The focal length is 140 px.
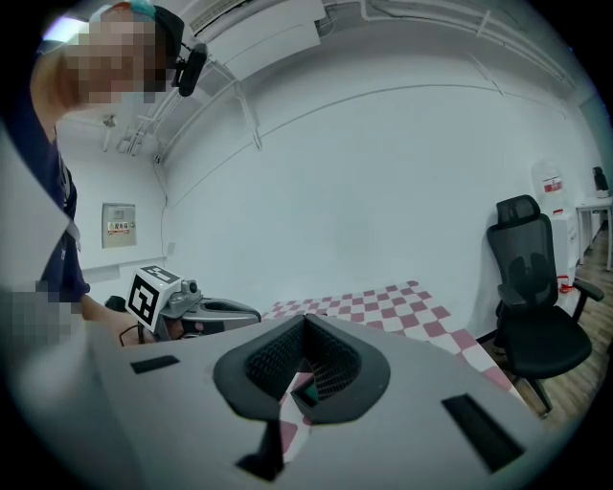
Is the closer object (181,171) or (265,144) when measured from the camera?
(265,144)

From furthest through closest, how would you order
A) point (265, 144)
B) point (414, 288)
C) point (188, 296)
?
point (265, 144), point (414, 288), point (188, 296)

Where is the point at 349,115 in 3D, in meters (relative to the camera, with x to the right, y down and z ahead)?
(0.309, -0.937, 0.829)

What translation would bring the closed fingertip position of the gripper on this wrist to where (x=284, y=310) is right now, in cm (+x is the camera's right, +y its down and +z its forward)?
(-14.1, 40.4, 81.9)

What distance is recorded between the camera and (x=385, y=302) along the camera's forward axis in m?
0.659

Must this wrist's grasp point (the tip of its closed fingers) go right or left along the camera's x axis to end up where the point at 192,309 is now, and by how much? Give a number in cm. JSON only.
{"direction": "left", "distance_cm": 15.4}

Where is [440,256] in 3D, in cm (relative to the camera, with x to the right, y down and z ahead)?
(83.7, 7.9, 71.8)

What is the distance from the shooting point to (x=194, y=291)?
19.7cm

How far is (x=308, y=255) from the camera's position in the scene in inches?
38.81

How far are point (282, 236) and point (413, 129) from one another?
1216 mm

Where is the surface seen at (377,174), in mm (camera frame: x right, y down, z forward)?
(449, -435, 811)

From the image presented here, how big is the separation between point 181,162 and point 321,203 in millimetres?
2118

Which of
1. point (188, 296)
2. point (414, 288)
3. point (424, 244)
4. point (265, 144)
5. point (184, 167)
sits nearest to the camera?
point (188, 296)

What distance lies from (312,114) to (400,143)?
69.1 cm

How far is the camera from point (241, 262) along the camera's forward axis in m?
1.180

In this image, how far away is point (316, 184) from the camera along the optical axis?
0.938 meters

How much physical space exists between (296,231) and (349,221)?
0.362 metres

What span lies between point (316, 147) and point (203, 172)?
128.2cm

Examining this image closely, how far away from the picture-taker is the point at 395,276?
81.7 cm

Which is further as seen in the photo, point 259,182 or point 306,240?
point 259,182

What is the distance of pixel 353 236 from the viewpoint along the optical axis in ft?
2.903

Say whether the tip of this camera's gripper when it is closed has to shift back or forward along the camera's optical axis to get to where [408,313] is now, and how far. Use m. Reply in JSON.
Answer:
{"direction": "forward", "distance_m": 0.398}

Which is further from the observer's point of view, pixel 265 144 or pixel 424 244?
pixel 265 144

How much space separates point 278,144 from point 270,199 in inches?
17.98

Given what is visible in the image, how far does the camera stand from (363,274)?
87.9cm

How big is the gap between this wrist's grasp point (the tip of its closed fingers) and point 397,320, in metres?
0.597

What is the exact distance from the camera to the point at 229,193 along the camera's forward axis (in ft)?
3.901
